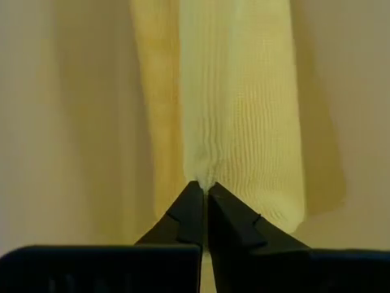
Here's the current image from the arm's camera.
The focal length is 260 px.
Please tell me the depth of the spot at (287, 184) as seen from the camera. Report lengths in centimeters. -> The camera is 15.4 centimeters from the spot at (287, 184).
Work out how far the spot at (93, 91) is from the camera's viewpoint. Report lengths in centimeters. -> Roughly 17.6 centimeters from the viewpoint.
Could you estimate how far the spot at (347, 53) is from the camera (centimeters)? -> 16.3 centimeters from the camera.
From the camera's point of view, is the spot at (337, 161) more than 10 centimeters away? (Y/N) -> Y.
